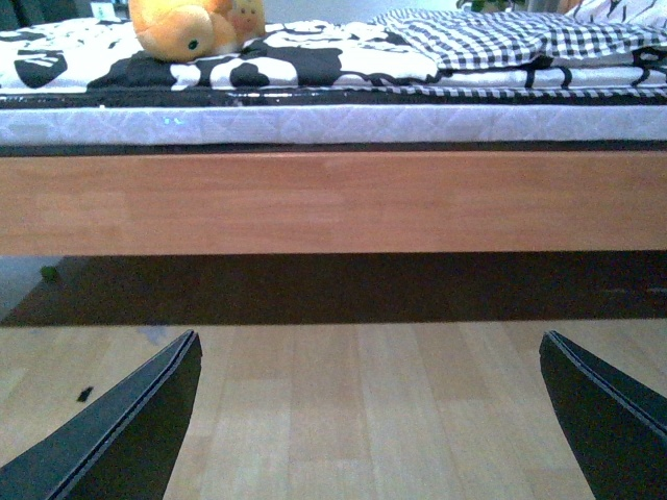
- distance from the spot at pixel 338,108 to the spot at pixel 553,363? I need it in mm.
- 570 millimeters
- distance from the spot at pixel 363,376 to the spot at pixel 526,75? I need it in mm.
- 596 millimeters
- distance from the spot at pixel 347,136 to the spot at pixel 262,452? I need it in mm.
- 519 millimeters
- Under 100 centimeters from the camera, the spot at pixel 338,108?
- Yes
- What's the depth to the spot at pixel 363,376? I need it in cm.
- 80.1 centimeters
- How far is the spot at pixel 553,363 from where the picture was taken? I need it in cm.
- 9.5 centimeters
